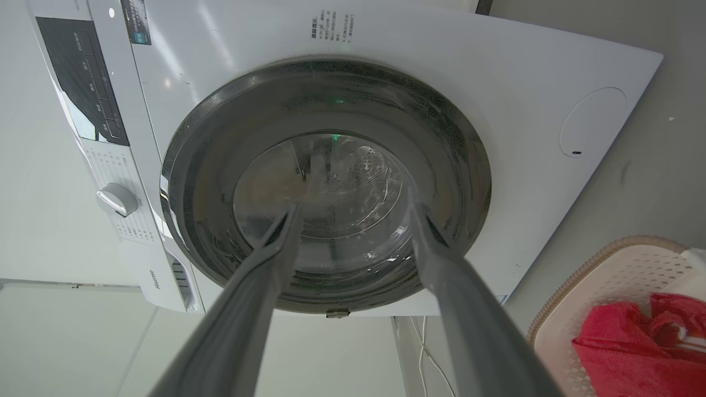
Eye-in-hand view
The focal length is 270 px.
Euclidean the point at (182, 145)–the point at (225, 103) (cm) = 8.2
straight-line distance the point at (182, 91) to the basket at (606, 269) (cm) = 59.3
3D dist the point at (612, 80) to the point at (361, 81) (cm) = 36.7
